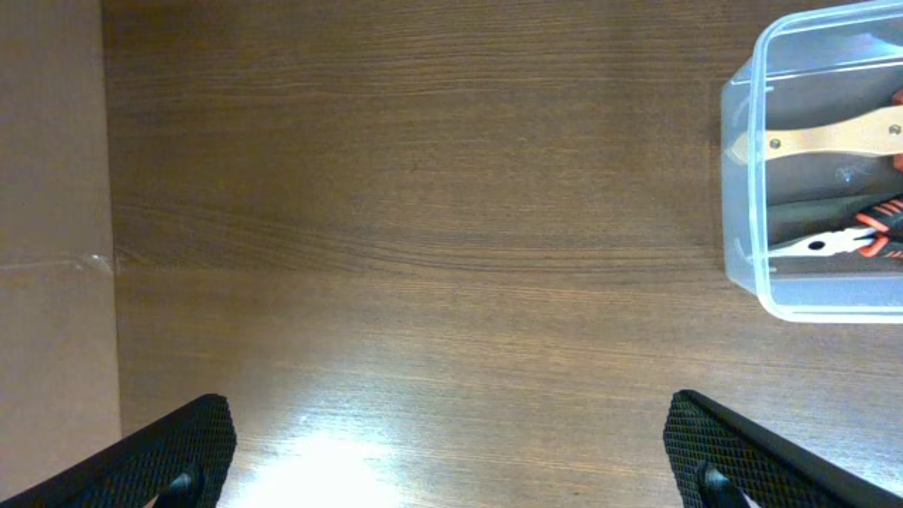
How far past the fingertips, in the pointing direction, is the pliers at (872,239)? Around 239 mm forward.
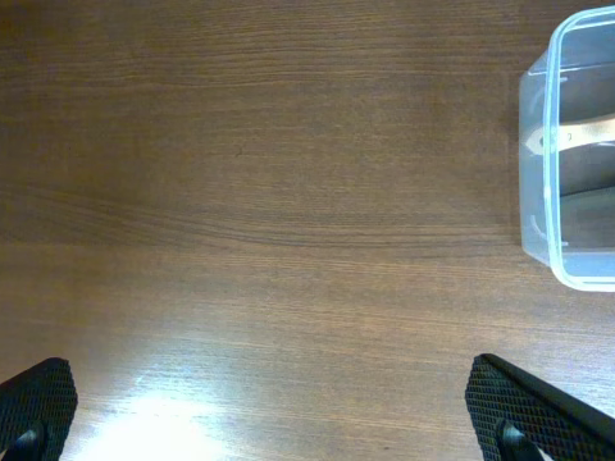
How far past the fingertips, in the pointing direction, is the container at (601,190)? Around 267 mm forward.
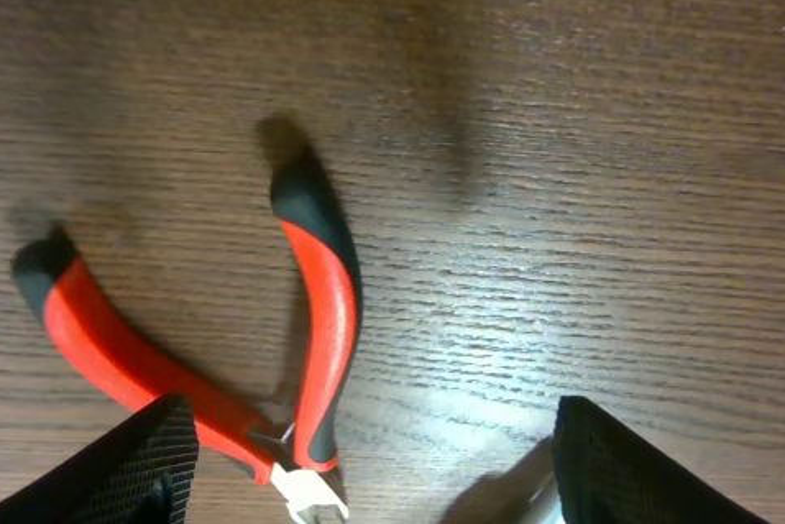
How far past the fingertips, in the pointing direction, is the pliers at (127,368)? Around 25 mm forward.
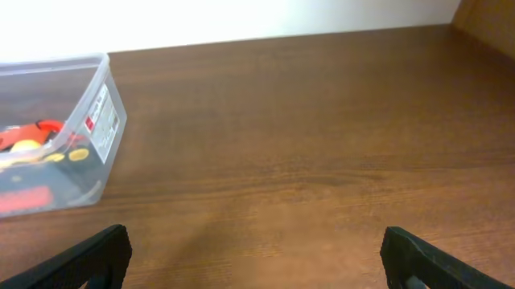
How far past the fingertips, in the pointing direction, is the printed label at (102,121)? Around 214 mm forward.
